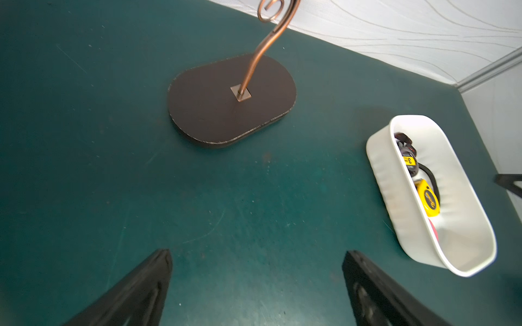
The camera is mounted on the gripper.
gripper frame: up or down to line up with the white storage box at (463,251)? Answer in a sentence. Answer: Move down.
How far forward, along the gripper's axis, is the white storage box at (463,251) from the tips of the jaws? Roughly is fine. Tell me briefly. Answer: About 145 millimetres.
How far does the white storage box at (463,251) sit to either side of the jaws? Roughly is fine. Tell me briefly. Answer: Estimate: 346 millimetres to the right.
